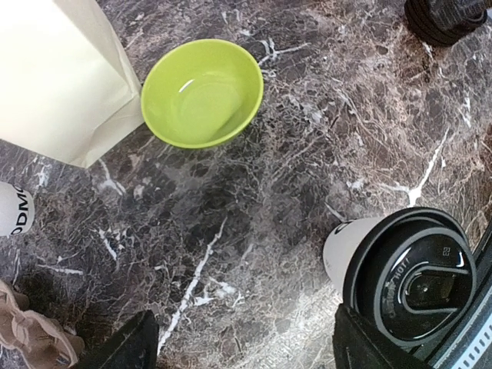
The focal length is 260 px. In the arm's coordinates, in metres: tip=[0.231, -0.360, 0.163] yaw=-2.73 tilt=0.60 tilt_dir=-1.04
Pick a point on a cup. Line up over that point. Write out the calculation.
Cup: at (16, 200)
Where the gripper would land: (258, 269)
Offset right in the image ≈ -0.296 m
Offset up in the image ≈ 0.068 m
Image right, in the arm's axes = (cos(yaw), sin(yaw)) = (cos(-2.73), sin(-2.73)) = (-0.916, -0.400)
Image up, in the arm's axes = (-sin(yaw), cos(yaw)) = (0.400, -0.916)
Move = offset right × image right + offset up × image up = -0.296 × (-0.916, -0.400) + 0.068 × (0.400, -0.916) = (0.298, 0.056) m
New position = tip + move = (0.231, -0.360) + (0.298, 0.056) = (0.529, -0.304) m
Length of the move = √(0.298² + 0.056²) = 0.303 m
Lined up to begin with (within 0.02 m)? 0.303 ≥ 0.02, so no
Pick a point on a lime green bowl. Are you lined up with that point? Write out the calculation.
Lime green bowl: at (202, 92)
Where the gripper would land: (258, 269)
Offset right in the image ≈ -0.052 m
Offset up in the image ≈ 0.179 m
Image right, in the arm's axes = (cos(yaw), sin(yaw)) = (cos(-2.73), sin(-2.73)) = (-0.916, -0.400)
Image up, in the arm's axes = (-sin(yaw), cos(yaw)) = (0.400, -0.916)
Move = offset right × image right + offset up × image up = -0.052 × (-0.916, -0.400) + 0.179 × (0.400, -0.916) = (0.119, -0.143) m
New position = tip + move = (0.231, -0.360) + (0.119, -0.143) = (0.350, -0.503) m
Length of the move = √(0.119² + (-0.143)²) = 0.186 m
Lined up (within 0.02 m)? 0.186 ≥ 0.02, so no
